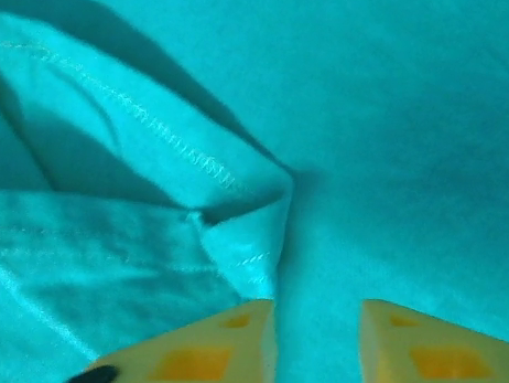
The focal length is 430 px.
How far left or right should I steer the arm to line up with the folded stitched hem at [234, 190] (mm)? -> left 26 millimeters
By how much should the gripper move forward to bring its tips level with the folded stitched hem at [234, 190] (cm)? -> 5.1 centimeters
